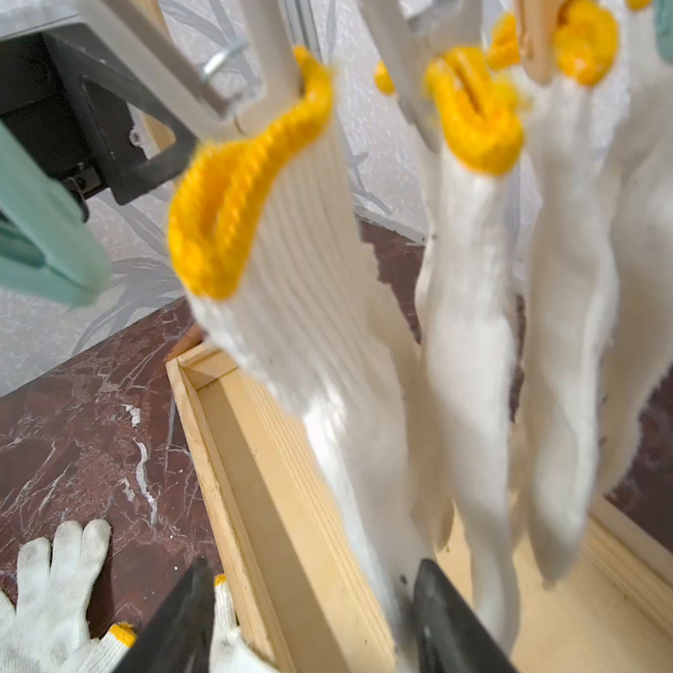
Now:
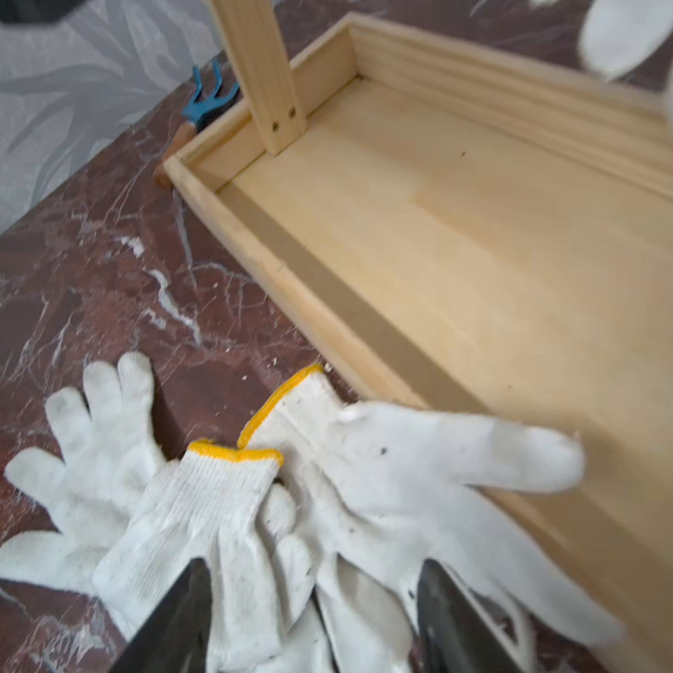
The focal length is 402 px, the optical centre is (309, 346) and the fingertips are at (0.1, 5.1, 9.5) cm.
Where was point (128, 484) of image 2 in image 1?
[53, 653]
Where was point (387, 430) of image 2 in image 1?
[238, 670]
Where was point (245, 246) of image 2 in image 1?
[196, 460]
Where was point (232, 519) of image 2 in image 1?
out of view
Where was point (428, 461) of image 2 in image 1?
out of view
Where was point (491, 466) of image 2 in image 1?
out of view
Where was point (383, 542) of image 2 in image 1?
out of view
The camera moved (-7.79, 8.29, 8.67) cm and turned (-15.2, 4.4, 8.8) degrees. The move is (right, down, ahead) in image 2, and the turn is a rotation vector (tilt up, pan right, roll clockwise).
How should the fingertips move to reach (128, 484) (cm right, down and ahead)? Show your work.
Same point in image 1: (53, 653)
Lens distortion: small, but non-square pixels can throw off triangulation
Estimated depth ~ 27.4 cm
Right of the camera ~ -12.3 cm
Down from the camera ~ 8.8 cm
From the fingertips = (right, down, depth) - fingertips = (-12.3, 8.8, 27.4) - (0.1, 5.1, 9.5) = (-12.4, 3.7, 17.9) cm
Is that point where the fingertips would close? no
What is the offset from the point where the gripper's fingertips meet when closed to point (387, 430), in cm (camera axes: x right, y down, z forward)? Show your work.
Same point in image 1: (238, 670)
Lens distortion: small
With the camera's turn undone = (238, 670) rotated by (15.2, -4.4, -8.8) degrees = (255, 533)
Shift in x = 255 - 387 = -132 px
Pixels from centre = 255 - 309 = -54 px
Depth = (focal length * move right - pixels from centre * move ahead) / shift = (402 * (-7.79) - (-54) * 8.67) / (-132) = (-3131.58 - (-468.18)) / (-132) = -2663.4 / (-132) = 20.2 cm
Right of the camera ~ 3.9 cm
Down from the camera ~ 3.9 cm
From the fingertips = (right, down, depth) - fingertips = (3.9, 3.9, 20.2) - (0.1, 5.1, 9.5) = (3.8, -1.2, 10.7) cm
Is that point where the fingertips would close? no
